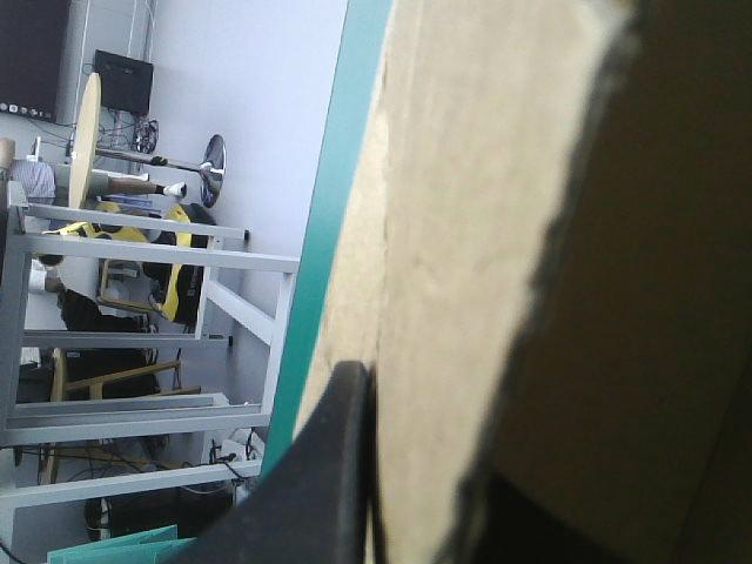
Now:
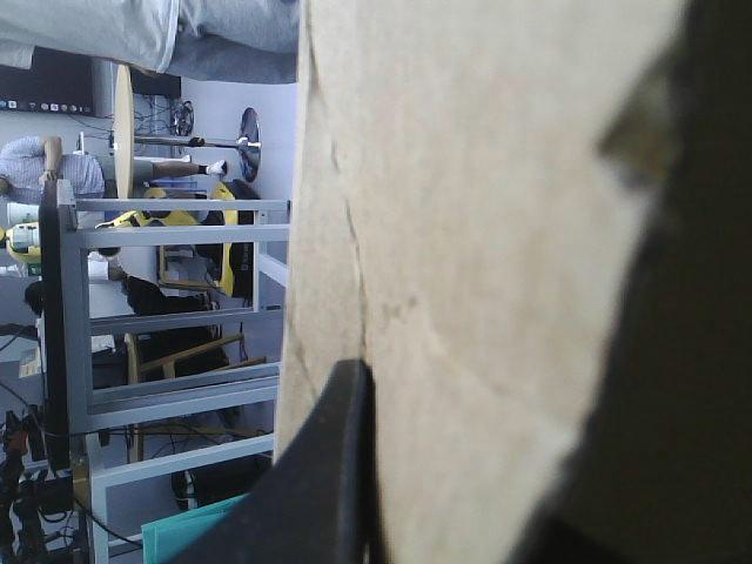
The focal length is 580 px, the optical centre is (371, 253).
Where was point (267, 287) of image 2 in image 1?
[212, 315]
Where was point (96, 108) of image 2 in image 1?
[58, 115]
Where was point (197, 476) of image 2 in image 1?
[113, 506]
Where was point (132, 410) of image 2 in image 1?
[53, 428]
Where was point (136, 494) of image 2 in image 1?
[45, 518]
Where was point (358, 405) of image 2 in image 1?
on the gripper
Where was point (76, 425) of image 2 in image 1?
out of view
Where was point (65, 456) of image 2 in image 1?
out of view
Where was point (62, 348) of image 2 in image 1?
out of view
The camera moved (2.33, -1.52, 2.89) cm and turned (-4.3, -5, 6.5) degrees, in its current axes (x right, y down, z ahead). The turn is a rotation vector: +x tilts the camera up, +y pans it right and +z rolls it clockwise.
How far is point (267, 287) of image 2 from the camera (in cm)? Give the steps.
Same point in image 1: (212, 315)
Lens distortion: small
Without the rotation = (212, 315) rotated by (4.3, 5, -6.5) degrees = (271, 285)
Shift in x = 271 - 267 = 4 px, too small to triangulate
Depth by eye ≈ 323.6 cm
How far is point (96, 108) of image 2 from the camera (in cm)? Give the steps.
Same point in image 1: (58, 115)
Lens distortion: small
Without the rotation = (58, 115) rotated by (4.3, 5, -6.5) degrees = (100, 108)
Shift in x = 100 - 96 = 4 px, too small to triangulate
Depth by eye ≈ 464.4 cm
